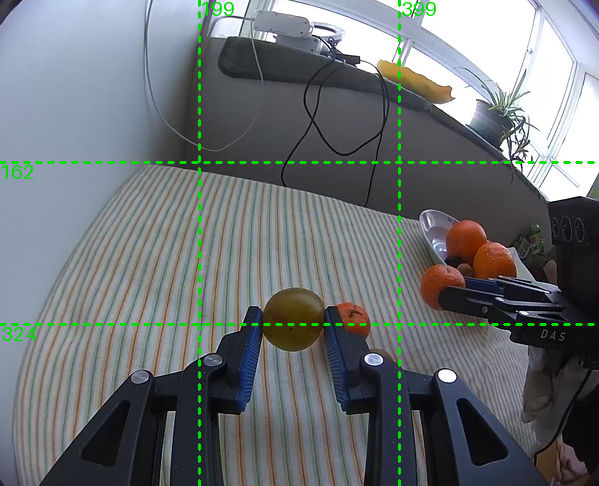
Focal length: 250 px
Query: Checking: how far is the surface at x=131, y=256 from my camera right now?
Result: 17.7 centimeters
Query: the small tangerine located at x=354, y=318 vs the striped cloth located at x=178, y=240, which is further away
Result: The striped cloth
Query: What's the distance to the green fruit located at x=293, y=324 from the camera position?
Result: 11.0 centimeters
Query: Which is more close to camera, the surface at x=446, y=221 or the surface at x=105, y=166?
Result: The surface at x=105, y=166
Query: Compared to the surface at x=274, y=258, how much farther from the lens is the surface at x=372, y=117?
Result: 21.0 centimeters
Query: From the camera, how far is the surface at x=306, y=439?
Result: 11.7 centimeters
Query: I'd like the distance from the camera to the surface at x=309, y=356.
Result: 16.7 centimeters
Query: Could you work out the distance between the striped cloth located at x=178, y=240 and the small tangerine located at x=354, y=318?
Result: 16.5 centimeters
